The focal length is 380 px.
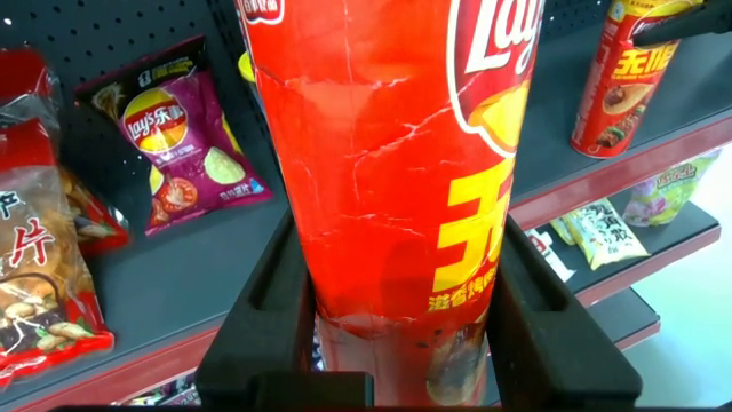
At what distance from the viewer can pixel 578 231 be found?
2.865 ft

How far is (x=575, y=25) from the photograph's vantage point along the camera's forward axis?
68.1 cm

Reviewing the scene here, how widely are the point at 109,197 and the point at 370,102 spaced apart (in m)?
0.63

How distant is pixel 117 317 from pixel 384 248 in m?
0.46

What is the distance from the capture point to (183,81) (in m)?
0.47

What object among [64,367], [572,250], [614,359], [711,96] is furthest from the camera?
[572,250]

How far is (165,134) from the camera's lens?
447 mm

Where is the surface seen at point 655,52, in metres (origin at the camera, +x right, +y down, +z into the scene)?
(0.295, -0.163, 0.381)

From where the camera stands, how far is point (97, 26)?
0.45m

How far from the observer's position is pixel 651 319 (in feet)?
3.75

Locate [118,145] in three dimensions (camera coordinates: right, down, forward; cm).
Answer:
(-35.6, -9.6, 54.0)

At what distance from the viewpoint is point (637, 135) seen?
0.47 meters

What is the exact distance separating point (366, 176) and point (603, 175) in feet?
1.60

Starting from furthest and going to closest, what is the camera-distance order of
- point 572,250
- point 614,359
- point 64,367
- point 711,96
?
point 572,250
point 711,96
point 64,367
point 614,359

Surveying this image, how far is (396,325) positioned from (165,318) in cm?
40.0

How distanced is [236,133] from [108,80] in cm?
17.3

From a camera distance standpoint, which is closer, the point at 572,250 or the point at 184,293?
the point at 184,293

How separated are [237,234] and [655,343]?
1.41 meters

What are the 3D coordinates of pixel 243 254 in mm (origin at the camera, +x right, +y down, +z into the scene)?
(-148, 51, 455)

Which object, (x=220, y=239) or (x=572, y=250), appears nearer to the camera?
(x=220, y=239)

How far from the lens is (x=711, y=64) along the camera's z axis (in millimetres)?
557

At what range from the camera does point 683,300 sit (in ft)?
4.35

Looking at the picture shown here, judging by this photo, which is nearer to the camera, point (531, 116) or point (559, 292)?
point (559, 292)
